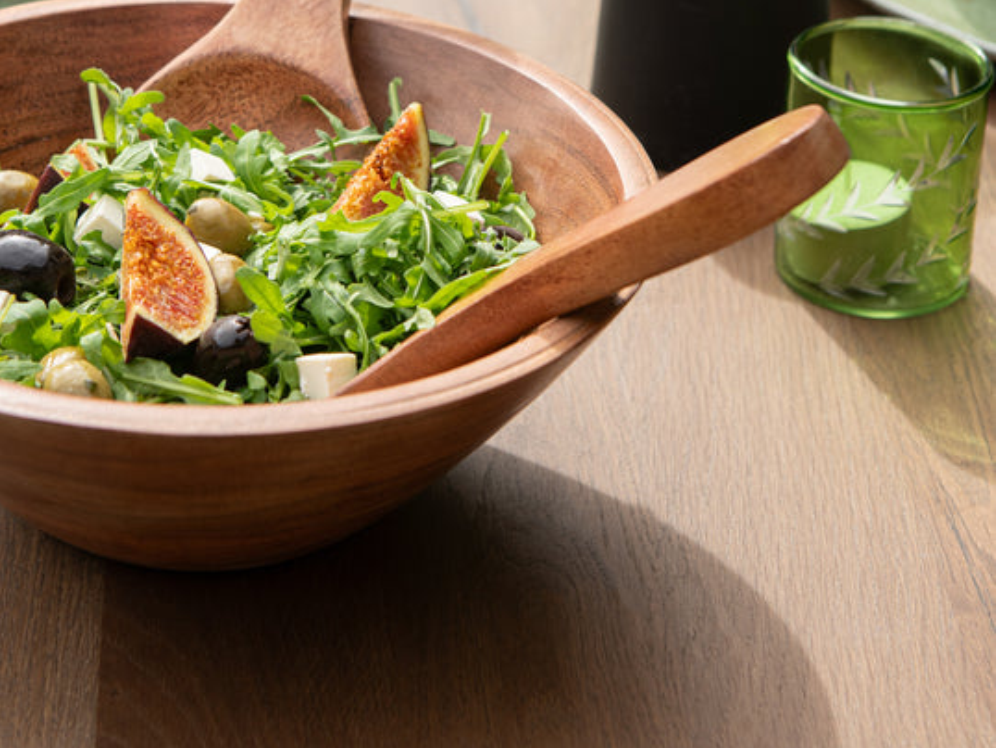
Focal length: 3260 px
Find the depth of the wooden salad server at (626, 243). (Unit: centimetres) About 94.5 centimetres from the camera.
